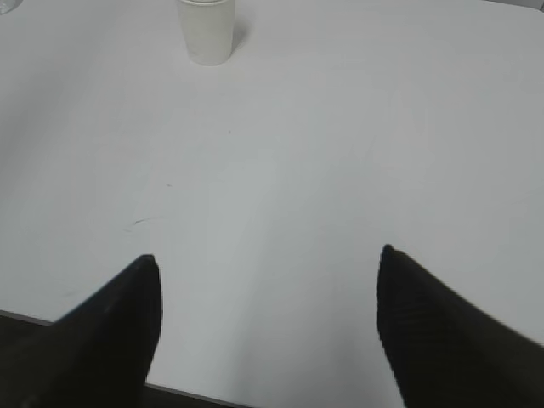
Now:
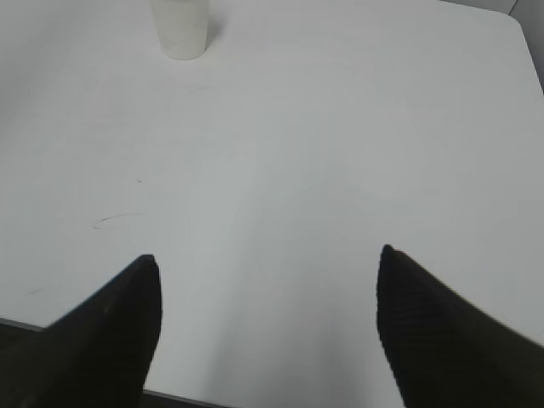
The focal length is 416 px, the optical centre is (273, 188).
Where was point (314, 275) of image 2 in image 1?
[340, 279]
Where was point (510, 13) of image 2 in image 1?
[541, 8]
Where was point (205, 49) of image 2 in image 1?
[230, 54]
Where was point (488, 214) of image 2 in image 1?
[520, 218]
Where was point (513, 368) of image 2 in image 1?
on the gripper
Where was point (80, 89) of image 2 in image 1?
[110, 95]
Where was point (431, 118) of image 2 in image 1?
[460, 119]
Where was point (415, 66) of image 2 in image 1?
[443, 66]
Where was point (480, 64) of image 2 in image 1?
[511, 62]
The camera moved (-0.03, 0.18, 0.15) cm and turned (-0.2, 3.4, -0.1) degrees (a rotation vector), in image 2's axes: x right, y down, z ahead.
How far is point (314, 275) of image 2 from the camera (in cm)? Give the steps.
In image 1: (340, 279)
Lens distortion: small
Corrected for the turn = (340, 279) rotated by (0.2, -3.4, 0.1) degrees = (315, 277)
Shift in y = 277 - 275 = 2 px, too small to triangulate
Estimated depth ≈ 34.5 cm
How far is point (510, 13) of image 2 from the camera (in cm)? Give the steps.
In image 1: (541, 8)
Lens distortion: small
Corrected for the turn = (541, 8) rotated by (0.2, -3.4, 0.1) degrees = (508, 13)
Shift in x = 508 - 510 = -2 px, too small to triangulate
Estimated depth ≈ 68.1 cm
